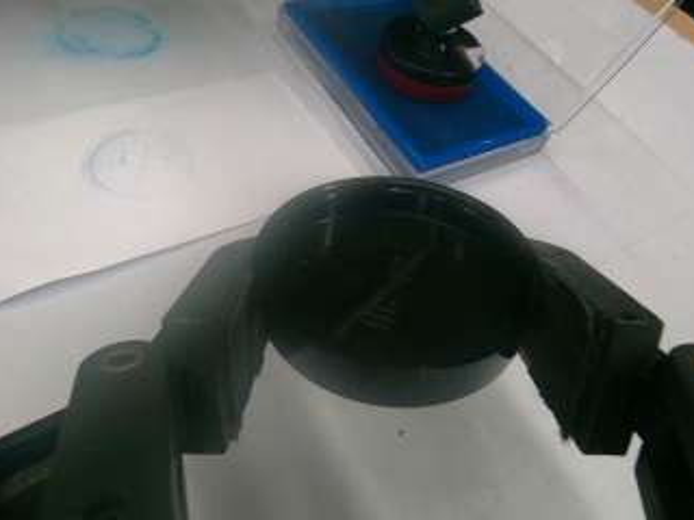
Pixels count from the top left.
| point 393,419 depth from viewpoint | 0.153 meters |
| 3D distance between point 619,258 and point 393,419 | 0.135 meters |
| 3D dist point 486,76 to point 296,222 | 0.202 meters |
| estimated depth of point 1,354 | 0.144 meters |
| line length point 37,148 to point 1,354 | 0.089 meters |
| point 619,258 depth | 0.213 meters |
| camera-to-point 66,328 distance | 0.152 meters |
